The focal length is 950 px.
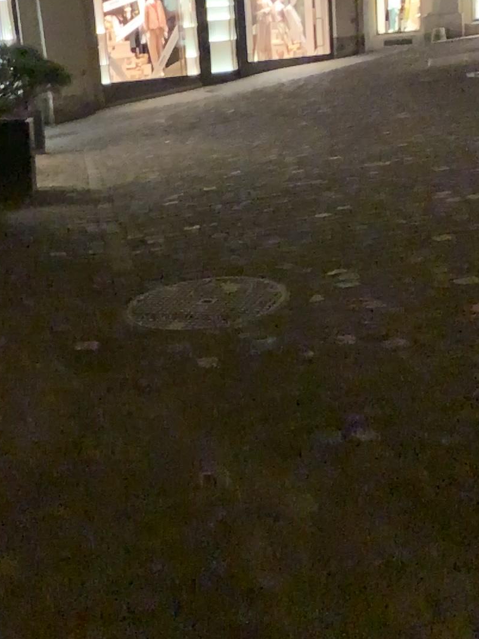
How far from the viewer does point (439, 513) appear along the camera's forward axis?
2251mm

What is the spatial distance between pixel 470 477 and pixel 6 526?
114cm

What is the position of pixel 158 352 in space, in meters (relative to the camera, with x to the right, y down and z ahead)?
(-0.29, 0.12, 3.44)

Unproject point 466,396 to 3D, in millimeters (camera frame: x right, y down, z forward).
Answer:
(658, 221, 2810)

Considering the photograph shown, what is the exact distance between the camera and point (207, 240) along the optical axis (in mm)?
4856

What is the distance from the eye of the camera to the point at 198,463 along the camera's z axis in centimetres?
262

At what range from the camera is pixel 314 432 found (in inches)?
107

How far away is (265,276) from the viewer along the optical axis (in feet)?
13.7

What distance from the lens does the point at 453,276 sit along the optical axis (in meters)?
3.82

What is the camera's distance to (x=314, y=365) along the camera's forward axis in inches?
125

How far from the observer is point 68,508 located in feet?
7.96

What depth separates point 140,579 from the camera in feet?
7.00

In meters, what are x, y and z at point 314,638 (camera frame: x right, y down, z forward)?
(0.15, 0.62, 1.93)
